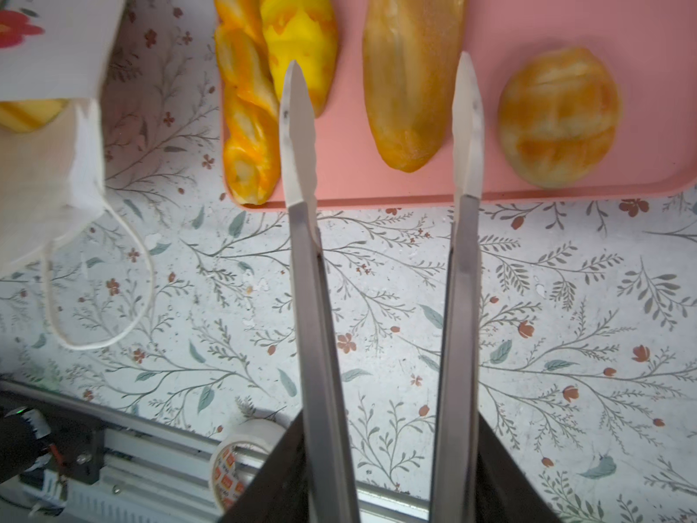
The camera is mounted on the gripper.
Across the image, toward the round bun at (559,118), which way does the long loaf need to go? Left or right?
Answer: right
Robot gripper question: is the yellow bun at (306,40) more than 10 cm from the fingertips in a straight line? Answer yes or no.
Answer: yes
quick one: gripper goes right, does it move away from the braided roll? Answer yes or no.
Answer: yes
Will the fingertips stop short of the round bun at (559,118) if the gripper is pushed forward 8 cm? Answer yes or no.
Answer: yes
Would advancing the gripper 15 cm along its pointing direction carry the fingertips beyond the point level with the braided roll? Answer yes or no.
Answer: no
